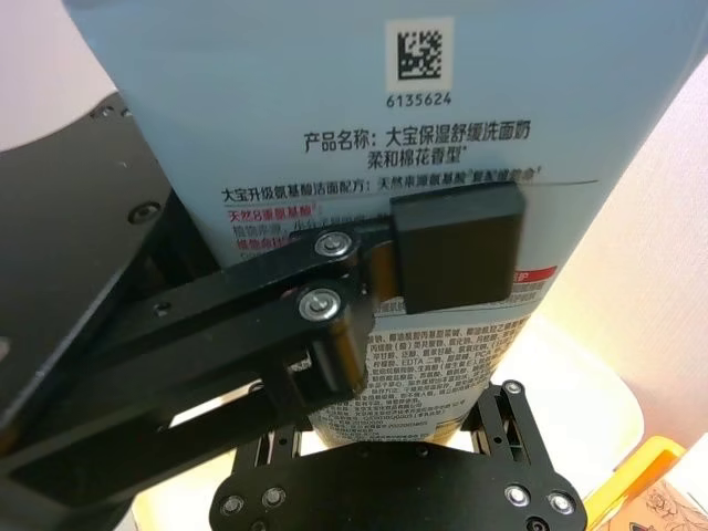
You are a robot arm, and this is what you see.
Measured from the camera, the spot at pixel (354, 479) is 11.3 cm away.
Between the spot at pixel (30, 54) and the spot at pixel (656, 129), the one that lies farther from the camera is the spot at pixel (30, 54).
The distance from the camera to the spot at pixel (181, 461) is 6.6 cm.
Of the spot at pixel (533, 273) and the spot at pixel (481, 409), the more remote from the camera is the spot at pixel (481, 409).
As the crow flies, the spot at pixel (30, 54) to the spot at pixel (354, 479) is 53.8 cm.
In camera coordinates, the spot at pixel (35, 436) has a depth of 5.5 cm.
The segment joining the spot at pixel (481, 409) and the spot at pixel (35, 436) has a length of 11.9 cm.
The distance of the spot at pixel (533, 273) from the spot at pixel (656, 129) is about 28.9 cm.
